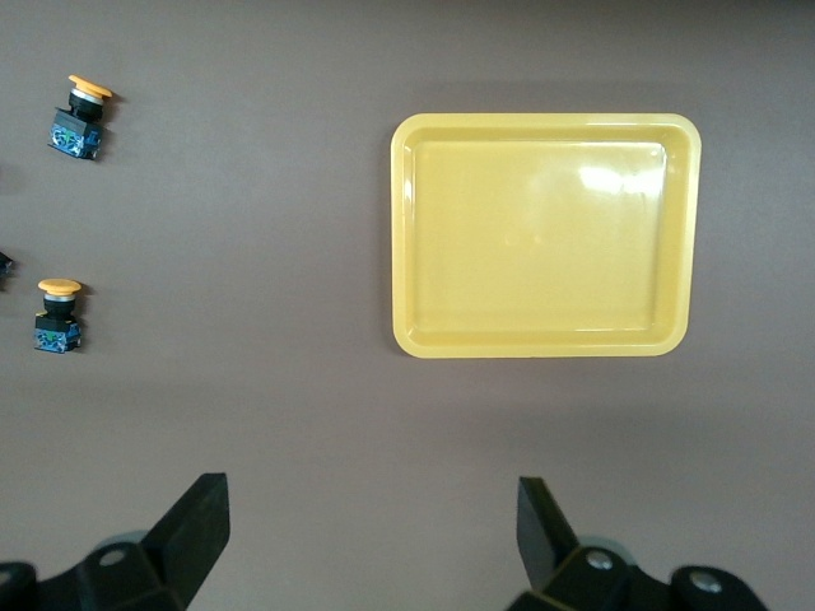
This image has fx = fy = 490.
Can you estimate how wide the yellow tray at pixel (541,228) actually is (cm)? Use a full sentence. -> The estimated width of the yellow tray at pixel (541,228) is 33.3 cm.
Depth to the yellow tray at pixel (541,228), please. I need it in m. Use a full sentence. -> Along the camera's viewing axis, the yellow tray at pixel (541,228) is 0.562 m out.
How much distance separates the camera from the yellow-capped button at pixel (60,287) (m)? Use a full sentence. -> The distance between the lens and the yellow-capped button at pixel (60,287) is 0.544 m.
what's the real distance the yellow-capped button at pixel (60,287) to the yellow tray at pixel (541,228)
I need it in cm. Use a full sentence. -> The yellow-capped button at pixel (60,287) and the yellow tray at pixel (541,228) sit about 54.4 cm from each other.
